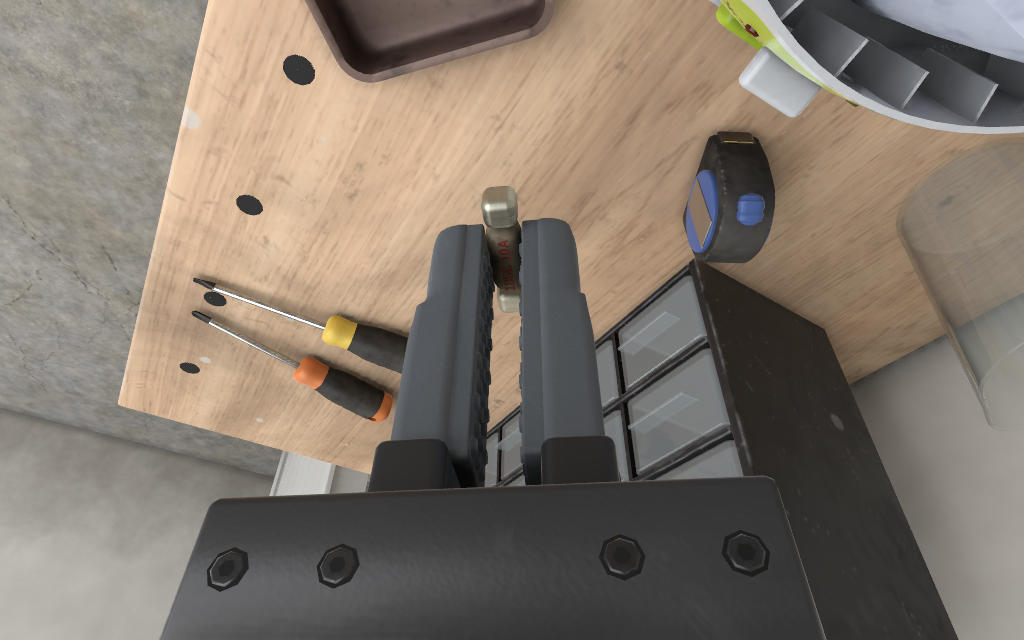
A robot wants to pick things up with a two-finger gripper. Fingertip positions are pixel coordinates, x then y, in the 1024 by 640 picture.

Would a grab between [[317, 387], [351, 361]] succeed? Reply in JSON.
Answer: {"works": true}

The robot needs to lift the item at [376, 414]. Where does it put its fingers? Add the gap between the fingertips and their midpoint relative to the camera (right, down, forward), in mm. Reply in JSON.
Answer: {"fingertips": [[287, 374], [317, 343]], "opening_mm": 65, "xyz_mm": [-200, 38, 562]}

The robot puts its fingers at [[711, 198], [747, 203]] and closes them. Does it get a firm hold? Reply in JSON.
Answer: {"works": false, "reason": "too_narrow"}

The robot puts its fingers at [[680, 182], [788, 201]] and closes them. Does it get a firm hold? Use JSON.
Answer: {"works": true}

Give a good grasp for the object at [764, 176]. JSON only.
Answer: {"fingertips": [[671, 204], [780, 213]]}

